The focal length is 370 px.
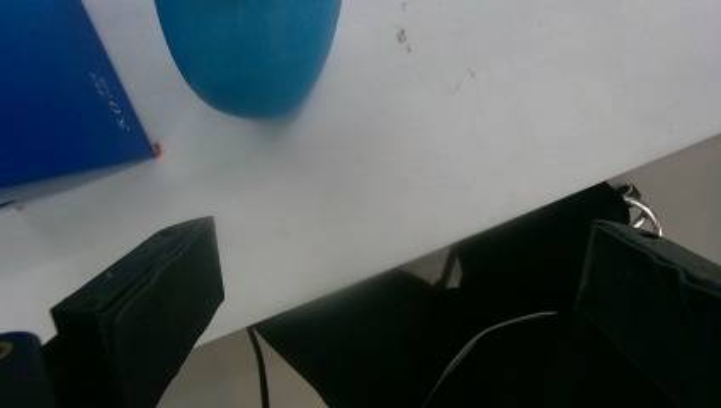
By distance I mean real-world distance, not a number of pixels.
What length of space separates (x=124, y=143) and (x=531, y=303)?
0.441 meters

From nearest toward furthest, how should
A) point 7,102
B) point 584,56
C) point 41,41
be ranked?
point 7,102 → point 41,41 → point 584,56

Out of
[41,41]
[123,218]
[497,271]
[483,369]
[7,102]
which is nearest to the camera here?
[7,102]

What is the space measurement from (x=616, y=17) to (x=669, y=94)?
0.270 feet

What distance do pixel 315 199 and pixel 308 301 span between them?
0.082 meters

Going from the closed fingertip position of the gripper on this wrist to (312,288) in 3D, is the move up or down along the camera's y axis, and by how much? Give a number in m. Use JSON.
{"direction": "down", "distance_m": 0.058}

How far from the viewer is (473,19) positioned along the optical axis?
10.57 inches

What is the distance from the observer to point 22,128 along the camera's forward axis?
13.8cm

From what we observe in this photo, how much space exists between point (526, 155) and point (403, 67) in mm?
123

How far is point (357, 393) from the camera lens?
43.7 cm

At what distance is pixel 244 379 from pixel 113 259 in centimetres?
74.3

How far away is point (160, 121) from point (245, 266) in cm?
11.7

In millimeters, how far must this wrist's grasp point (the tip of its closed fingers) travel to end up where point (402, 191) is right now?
174

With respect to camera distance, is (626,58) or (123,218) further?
(626,58)

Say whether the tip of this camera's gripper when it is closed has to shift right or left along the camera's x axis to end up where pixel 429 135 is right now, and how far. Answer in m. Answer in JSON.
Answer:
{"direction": "right", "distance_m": 0.042}

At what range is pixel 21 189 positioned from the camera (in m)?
0.141

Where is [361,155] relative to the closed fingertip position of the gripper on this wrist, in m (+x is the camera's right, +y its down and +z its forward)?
(-0.009, -0.044, 0.161)

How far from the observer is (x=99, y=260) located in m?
0.258

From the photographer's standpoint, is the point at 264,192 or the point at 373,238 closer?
the point at 264,192

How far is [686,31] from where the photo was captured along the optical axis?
297mm

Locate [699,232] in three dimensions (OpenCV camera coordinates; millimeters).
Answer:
(1018, 83, 1101)

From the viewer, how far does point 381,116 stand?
0.891 feet

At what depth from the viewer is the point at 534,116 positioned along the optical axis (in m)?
0.291

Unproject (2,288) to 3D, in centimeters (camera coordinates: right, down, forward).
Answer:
(-24.4, 5.7, 25.0)

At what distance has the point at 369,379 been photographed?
0.435m

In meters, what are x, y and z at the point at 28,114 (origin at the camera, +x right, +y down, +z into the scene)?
(-0.130, -0.035, 0.143)

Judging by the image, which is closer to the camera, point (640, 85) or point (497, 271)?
point (640, 85)
